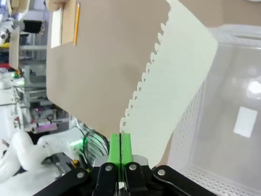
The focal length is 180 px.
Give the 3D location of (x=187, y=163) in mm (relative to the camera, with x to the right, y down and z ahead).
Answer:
(125, 142, 357)

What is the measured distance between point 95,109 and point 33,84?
80.66 inches

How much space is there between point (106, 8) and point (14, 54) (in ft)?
7.579

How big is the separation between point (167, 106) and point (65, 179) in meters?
0.114

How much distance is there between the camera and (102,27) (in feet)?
1.759

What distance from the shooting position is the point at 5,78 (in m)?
2.099

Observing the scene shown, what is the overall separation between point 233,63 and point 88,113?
1.709ft

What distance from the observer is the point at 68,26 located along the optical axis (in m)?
0.706

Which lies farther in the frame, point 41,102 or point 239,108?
point 41,102

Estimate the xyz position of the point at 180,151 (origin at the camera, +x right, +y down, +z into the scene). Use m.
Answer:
(0.096, 0.102, 0.322)

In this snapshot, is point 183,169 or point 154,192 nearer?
point 154,192

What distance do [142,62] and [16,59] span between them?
2279 millimetres

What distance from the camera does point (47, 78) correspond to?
0.960m

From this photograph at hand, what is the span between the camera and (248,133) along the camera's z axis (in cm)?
26.5

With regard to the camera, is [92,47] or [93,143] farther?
[93,143]

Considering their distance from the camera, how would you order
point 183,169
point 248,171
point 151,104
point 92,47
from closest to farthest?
point 151,104
point 248,171
point 183,169
point 92,47

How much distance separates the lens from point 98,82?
581 millimetres

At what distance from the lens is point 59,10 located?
770 millimetres

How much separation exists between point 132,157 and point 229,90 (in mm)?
255

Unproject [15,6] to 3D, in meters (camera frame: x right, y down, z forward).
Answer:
(-1.198, -0.958, 1.400)

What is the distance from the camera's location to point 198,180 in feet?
1.027

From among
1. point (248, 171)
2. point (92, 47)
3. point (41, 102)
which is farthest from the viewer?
point (41, 102)

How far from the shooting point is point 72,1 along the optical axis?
669 mm
